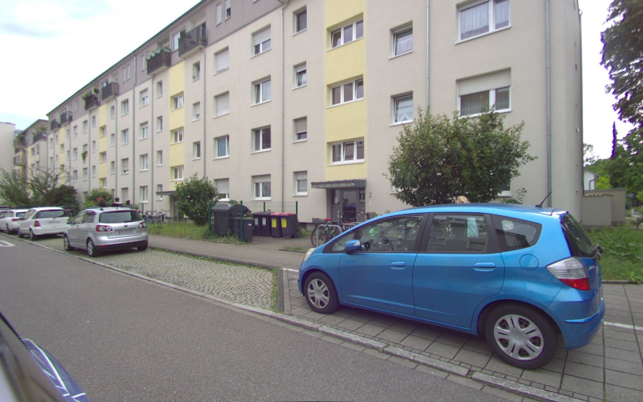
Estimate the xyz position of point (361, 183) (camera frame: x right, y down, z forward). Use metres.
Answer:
(1.96, -0.69, 14.39)

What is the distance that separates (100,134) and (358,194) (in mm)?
32575

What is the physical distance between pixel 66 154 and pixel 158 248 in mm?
43101

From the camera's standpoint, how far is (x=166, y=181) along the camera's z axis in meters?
26.4

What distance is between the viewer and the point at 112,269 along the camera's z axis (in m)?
8.82

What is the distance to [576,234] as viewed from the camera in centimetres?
300

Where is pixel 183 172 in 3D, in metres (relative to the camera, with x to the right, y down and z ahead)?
(-10.06, -2.06, 25.22)

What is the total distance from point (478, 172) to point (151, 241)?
12832 mm

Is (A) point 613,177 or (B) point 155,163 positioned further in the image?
(A) point 613,177

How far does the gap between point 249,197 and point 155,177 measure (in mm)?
12393

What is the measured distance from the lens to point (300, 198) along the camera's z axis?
1710cm

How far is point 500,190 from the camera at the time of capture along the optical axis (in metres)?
8.80

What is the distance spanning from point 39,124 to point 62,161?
1598 centimetres

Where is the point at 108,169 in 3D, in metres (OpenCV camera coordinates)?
(-21.63, -3.04, 34.67)

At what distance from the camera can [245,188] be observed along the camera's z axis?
20020 millimetres

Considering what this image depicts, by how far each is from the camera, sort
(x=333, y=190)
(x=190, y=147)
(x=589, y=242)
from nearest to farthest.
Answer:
(x=589, y=242), (x=333, y=190), (x=190, y=147)

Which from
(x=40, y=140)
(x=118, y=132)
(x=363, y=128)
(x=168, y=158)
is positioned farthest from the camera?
(x=40, y=140)

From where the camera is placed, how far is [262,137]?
1951cm

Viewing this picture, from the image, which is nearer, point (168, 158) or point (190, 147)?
point (190, 147)

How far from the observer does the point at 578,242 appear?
3025 millimetres

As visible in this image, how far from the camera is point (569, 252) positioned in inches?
116

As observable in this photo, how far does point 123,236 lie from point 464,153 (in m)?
10.8

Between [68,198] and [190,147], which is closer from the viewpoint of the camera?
[190,147]
